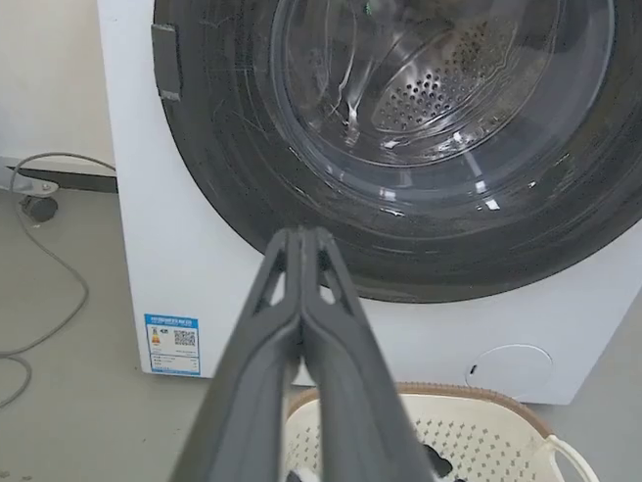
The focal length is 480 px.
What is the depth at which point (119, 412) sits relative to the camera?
65.8cm

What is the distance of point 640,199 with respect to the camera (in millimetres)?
458

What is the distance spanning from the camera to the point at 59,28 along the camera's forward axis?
91.8 cm

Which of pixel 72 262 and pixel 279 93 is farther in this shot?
pixel 72 262

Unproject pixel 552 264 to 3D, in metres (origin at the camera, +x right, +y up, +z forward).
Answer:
(0.242, -0.025, 0.509)

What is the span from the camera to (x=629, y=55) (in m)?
0.412

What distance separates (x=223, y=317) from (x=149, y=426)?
0.615 feet

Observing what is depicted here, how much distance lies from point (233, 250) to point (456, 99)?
29.3 centimetres

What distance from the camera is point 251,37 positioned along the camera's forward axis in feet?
1.370

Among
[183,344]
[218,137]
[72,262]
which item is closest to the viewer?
[218,137]

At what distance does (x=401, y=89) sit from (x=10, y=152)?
0.984 meters

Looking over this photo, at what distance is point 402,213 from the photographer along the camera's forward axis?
0.524m

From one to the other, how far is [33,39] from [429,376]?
0.975 m

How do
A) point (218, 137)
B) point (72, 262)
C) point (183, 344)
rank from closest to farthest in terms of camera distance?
point (218, 137) → point (183, 344) → point (72, 262)

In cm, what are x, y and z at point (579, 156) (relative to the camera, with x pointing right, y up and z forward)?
(25.4, 8.3, 47.0)

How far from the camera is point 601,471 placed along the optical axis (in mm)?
650

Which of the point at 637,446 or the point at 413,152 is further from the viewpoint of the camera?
the point at 637,446

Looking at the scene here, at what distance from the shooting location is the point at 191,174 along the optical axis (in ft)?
1.520

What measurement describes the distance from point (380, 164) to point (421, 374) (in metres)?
0.304

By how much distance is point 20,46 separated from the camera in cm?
93.7

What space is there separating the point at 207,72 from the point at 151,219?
193mm

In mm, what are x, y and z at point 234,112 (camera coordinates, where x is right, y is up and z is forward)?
(-81, 119, 438)

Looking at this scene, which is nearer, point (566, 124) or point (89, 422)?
point (566, 124)
